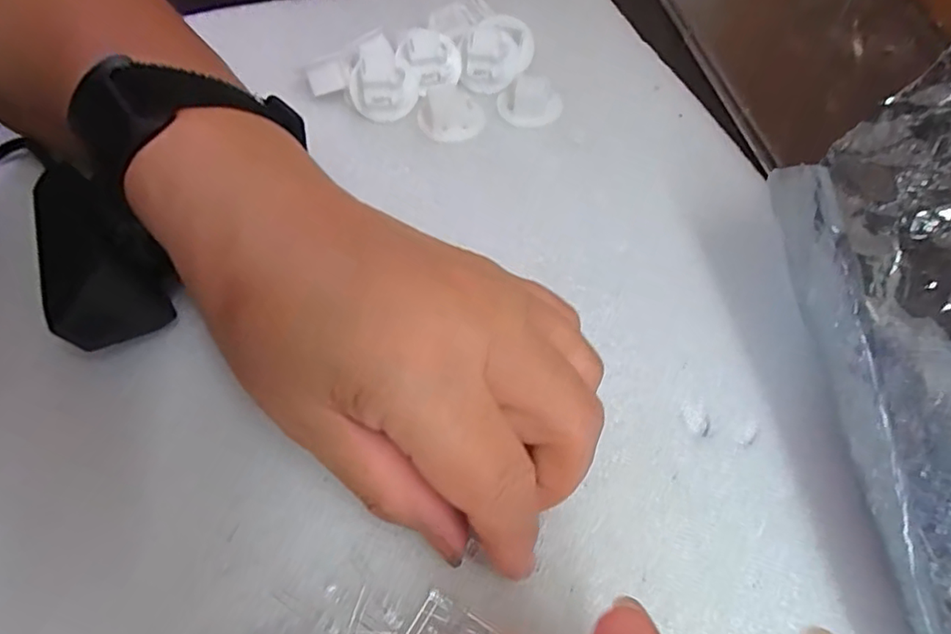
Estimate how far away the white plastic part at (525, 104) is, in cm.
28.7
